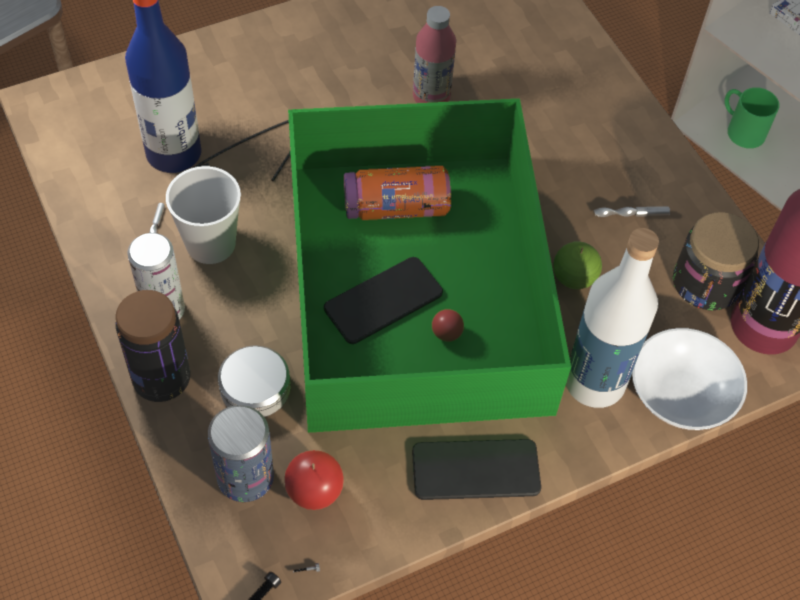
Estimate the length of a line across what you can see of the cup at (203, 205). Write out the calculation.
Real size ≈ 12.1 cm
Edges: (203, 167), (203, 262)
Size in pixels = 262 - 167 = 95 px
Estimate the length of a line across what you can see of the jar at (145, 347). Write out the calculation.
Real size ≈ 6.8 cm
Edges: (123, 353), (182, 338)
Size in pixels = √((182 - 123)² + (353 - 338)²) = 61 px
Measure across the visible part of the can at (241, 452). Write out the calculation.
Real size ≈ 6.3 cm
Edges: (212, 457), (270, 449)
Size in pixels = √((270 - 212)² + (457 - 449)²) = 59 px
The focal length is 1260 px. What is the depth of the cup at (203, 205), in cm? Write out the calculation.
Depth = focal length × real size / size in pixels = 1260 × 12.1 / 95 = 160.5 cm
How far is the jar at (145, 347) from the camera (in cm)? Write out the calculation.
Depth = focal length × real size / size in pixels = 1260 × 6.8 / 61 = 140.5 cm
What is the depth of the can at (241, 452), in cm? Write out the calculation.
Depth = focal length × real size / size in pixels = 1260 × 6.3 / 59 = 134.5 cm
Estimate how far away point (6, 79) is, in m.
2.739
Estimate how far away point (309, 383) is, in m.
1.399
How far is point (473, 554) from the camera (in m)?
2.197
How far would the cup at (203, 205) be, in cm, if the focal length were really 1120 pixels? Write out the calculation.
Depth = focal length × real size / size in pixels = 1120 × 12.1 / 95 = 142.7 cm
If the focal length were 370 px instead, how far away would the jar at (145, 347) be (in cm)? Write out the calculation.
Depth = focal length × real size / size in pixels = 370 × 6.8 / 61 = 41.2 cm
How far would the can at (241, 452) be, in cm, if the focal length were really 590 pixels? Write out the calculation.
Depth = focal length × real size / size in pixels = 590 × 6.3 / 59 = 63.0 cm
